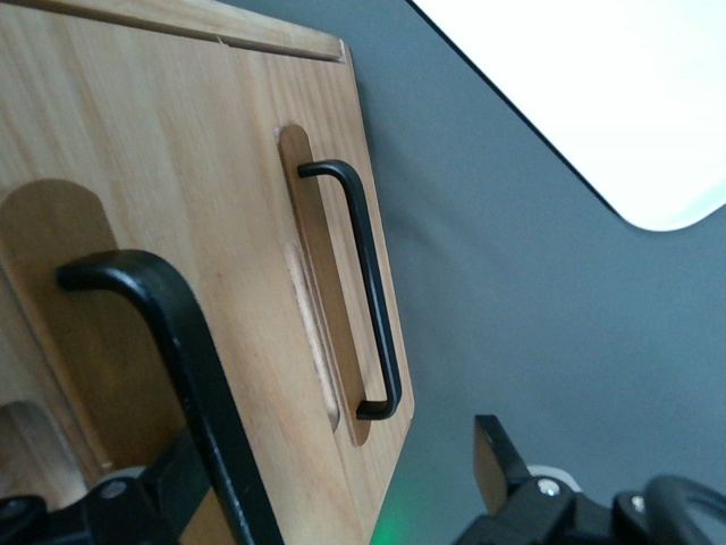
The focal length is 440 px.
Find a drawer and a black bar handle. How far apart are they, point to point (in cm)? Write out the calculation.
Drawer: at (165, 122), depth ≈ 15.2 cm
Black bar handle: at (132, 273), depth ≈ 10.4 cm
Difference in the image plane ≈ 5.5 cm
Depth difference = 15.2 - 10.4 = 4.8 cm
Distance = sqrt(difference in the image plane^2 + depth difference^2) = sqrt(5.5^2 + 4.8^2) = 7.3 cm
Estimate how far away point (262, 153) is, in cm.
21.1
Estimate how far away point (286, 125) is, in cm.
23.5
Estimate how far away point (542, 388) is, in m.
0.388
